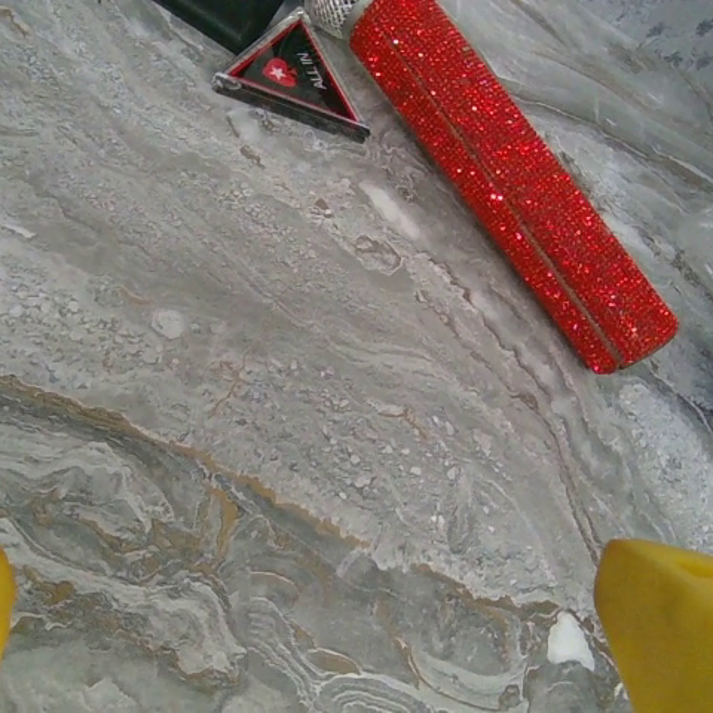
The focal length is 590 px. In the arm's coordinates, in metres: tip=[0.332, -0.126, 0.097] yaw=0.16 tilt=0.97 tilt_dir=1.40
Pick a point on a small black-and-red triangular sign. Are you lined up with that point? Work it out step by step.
Small black-and-red triangular sign: pixel (282, 75)
Where the gripper would land if lowered vertically: (175, 600)
Gap right in the picture ≈ 0.022 m
Gap up in the picture ≈ 0.201 m
Picture right, in the arm's axes = (cos(yaw), sin(yaw)) = (cos(0.16), sin(0.16)) = (0.987, 0.159)
Picture up, in the arm's axes = (-sin(yaw), cos(yaw)) = (-0.159, 0.987)
Move = gap right · picture right + gap up · picture up = 0.022 · (0.987, 0.159) + 0.201 · (-0.159, 0.987) = (-0.010, 0.202) m
New position = tip + move = (0.332, -0.126) + (-0.010, 0.202) = (0.322, 0.076) m
Distance to move = √((-0.010)² + 0.202²) = 0.202 m
Lined up (within 0.02 m)? 0.202 ≥ 0.02, so no
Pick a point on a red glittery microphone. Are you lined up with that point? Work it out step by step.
Red glittery microphone: pixel (593, 290)
Where the gripper would land if lowered vertically: (175, 600)
Gap right in the picture ≈ 0.152 m
Gap up in the picture ≈ 0.118 m
Picture right, in the arm's axes = (cos(yaw), sin(yaw)) = (cos(0.16), sin(0.16)) = (0.987, 0.159)
Picture up, in the arm's axes = (-sin(yaw), cos(yaw)) = (-0.159, 0.987)
Move = gap right · picture right + gap up · picture up = 0.152 · (0.987, 0.159) + 0.118 · (-0.159, 0.987) = (0.131, 0.141) m
New position = tip + move = (0.332, -0.126) + (0.131, 0.141) = (0.463, 0.015) m
Distance to move = √(0.131² + 0.141²) = 0.192 m
Lined up (within 0.02 m)? 0.192 ≥ 0.02, so no
